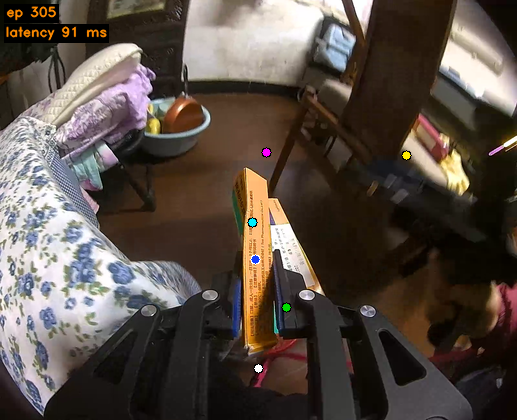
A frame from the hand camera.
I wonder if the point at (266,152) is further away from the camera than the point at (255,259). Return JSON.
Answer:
{"result": true}
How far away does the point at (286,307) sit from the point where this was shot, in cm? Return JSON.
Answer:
{"result_cm": 7.3}
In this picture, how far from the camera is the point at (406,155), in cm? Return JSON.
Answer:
{"result_cm": 31.8}
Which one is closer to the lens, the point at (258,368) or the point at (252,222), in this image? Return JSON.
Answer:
{"result": "point at (252,222)"}
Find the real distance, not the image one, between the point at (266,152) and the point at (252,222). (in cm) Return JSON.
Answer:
{"result_cm": 94.3}
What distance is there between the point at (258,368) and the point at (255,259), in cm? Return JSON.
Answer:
{"result_cm": 52.3}
